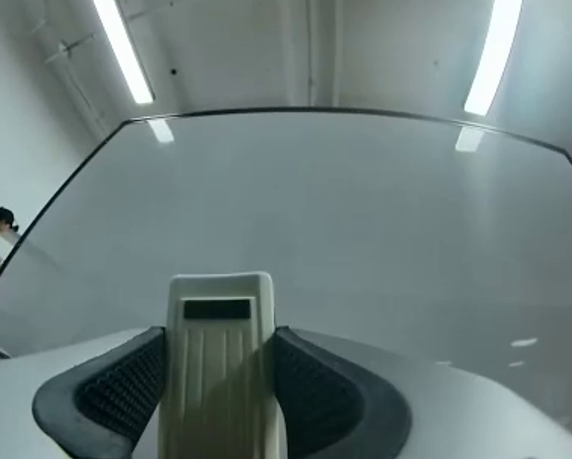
In camera coordinates, the eraser seen at (221,390) has a depth of 85 millimetres.
Straight-line distance, the eraser seen at (221,390) to the surface at (194,88): 2348 millimetres.
A string stretched from the surface at (247,321) to the whiteboard seen at (383,234) would measure 219 millimetres.
Of the two, the surface at (247,321) and the whiteboard seen at (383,234), the farther is the whiteboard seen at (383,234).
